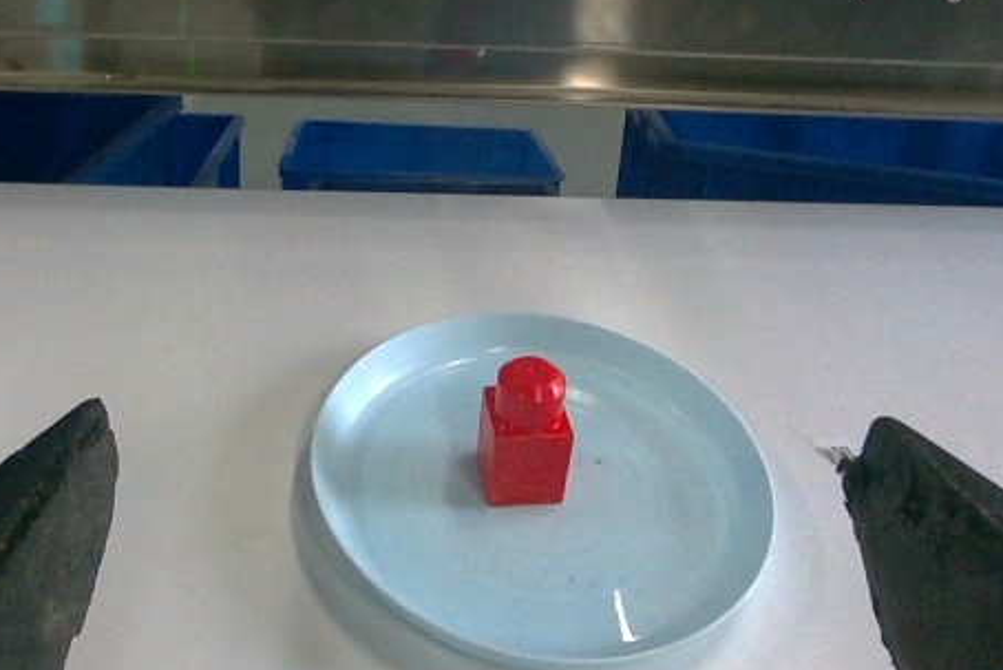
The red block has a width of 3.5 cm.
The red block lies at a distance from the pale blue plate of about 6.5 cm.
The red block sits 33.6 cm from the camera.
